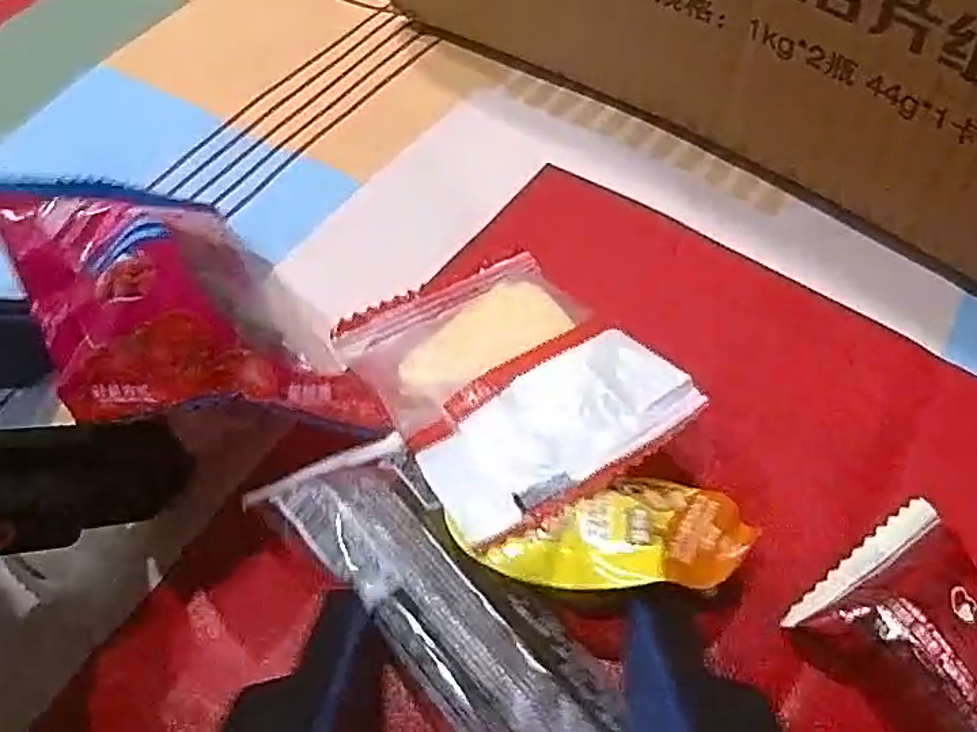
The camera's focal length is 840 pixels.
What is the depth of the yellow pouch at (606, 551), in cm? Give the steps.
Actual span ≈ 1.6 cm
Edges: (606, 486), (606, 591)
Apparent span = 591 - 486 = 105 px
Depth = focal length * actual span / apparent span = 840 * 1.6 / 105 = 12.8 cm
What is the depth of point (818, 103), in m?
0.155
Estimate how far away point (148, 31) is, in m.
0.230
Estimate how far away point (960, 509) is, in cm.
13.8
